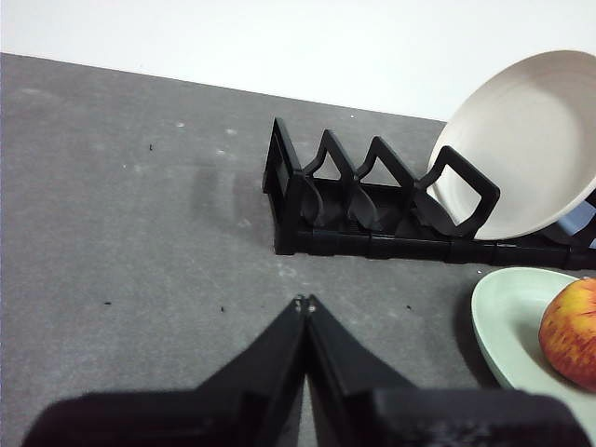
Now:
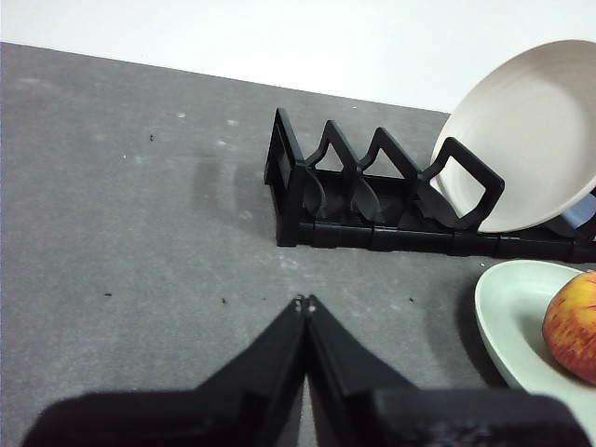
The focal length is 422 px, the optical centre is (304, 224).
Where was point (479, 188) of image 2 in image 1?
[475, 196]
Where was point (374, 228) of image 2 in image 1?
[372, 236]
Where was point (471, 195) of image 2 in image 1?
[468, 202]
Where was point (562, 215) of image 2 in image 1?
[557, 222]
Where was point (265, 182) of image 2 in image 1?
[264, 191]
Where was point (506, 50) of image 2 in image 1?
[501, 60]
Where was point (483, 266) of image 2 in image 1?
[480, 274]
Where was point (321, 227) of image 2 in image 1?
[319, 235]
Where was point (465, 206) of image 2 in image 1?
[461, 214]
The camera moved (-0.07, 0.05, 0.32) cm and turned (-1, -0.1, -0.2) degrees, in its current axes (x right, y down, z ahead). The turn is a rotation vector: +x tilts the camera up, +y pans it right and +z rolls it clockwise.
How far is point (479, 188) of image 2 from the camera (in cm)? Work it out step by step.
Match in image 1: (475, 196)
Lens distortion: small
Corrected for the turn = (475, 196) rotated by (1, 0.1, 0.2) degrees = (476, 189)
Disparity in x = 476 − 479 = -3 px, too small to triangulate
Estimated depth ≈ 44.7 cm
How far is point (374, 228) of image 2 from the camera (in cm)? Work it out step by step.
Match in image 1: (372, 236)
Lens distortion: small
Corrected for the turn = (372, 236) rotated by (1, 0.1, 0.2) degrees = (373, 229)
Disparity in x = 373 − 374 = -1 px, too small to triangulate
Estimated depth ≈ 37.1 cm
